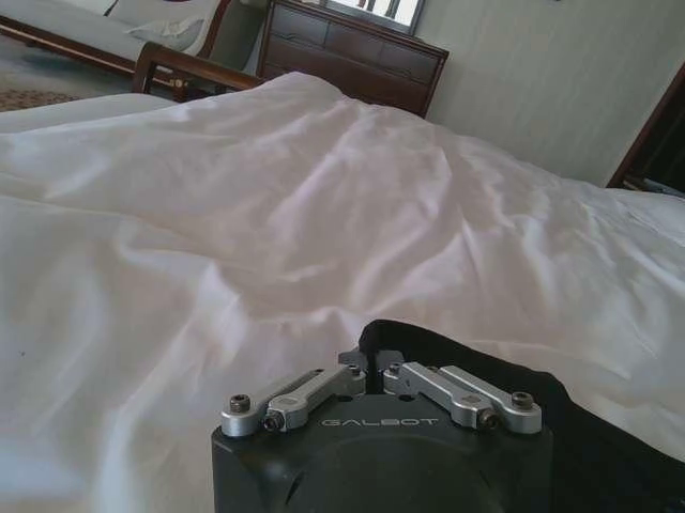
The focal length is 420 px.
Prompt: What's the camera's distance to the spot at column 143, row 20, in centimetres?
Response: 291.0 cm

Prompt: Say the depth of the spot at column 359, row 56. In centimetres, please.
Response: 264.5 cm

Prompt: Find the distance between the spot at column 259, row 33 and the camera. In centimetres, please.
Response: 292.5 cm

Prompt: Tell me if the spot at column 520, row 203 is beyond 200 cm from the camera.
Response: no

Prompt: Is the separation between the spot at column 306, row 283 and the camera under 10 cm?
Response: no

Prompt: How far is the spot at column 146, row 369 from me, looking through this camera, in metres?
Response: 0.216 m

